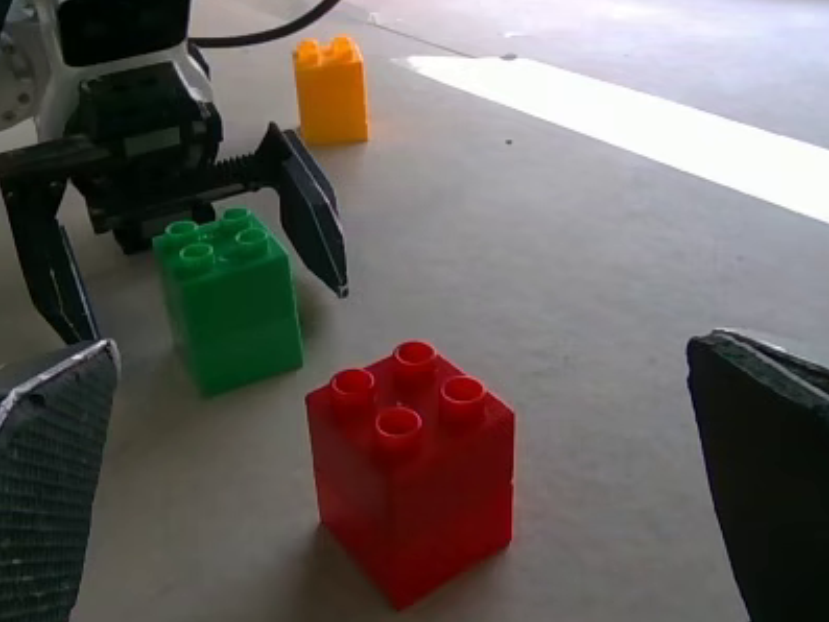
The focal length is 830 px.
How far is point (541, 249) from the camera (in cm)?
27.8
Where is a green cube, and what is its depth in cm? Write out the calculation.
Position in the image: (224, 270)
Edges: (213, 222), (251, 380)
Apparent size = sqrt((251 - 213)**2 + (380 - 222)**2) = 163 px
Actual size ~ 4.6 cm
Distance from the camera = focal length * actual size / apparent size = 830 * 4.6 / 163 = 23.4 cm
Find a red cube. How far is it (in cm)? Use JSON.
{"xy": [410, 437], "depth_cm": 15.2}
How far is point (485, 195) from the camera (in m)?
0.317
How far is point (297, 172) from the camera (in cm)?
27.7
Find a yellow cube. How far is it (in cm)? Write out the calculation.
Position in the image: (330, 72)
Edges: (326, 44), (337, 143)
Apparent size = sqrt((337 - 326)**2 + (143 - 44)**2) = 100 px
Actual size ~ 4.5 cm
Distance from the camera = focal length * actual size / apparent size = 830 * 4.5 / 100 = 37.4 cm
